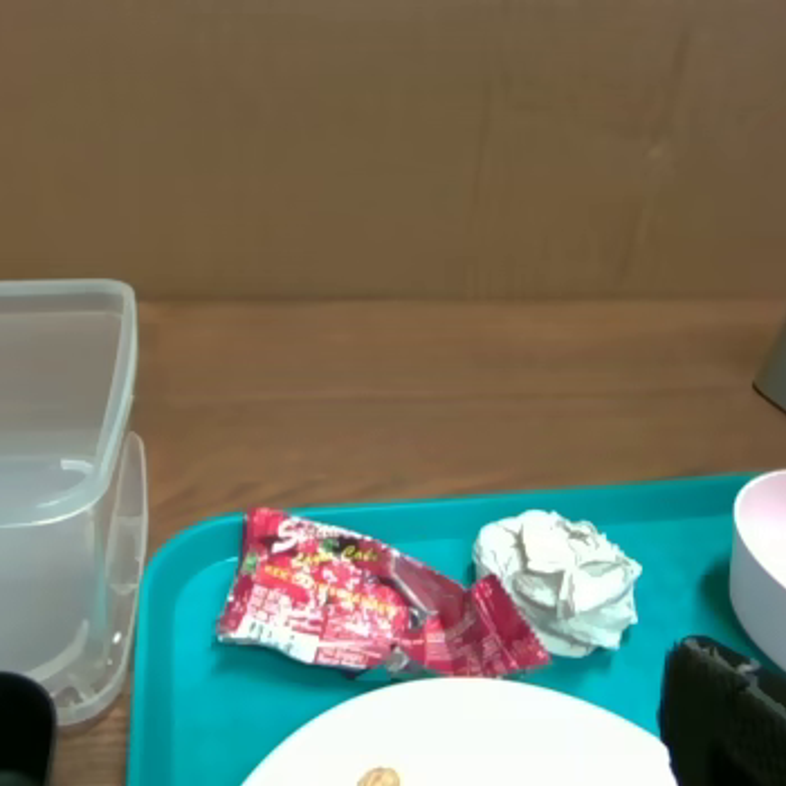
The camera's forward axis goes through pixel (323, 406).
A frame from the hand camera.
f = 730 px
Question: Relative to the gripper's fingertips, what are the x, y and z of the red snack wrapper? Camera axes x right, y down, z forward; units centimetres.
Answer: 0.7, 4.8, 20.9

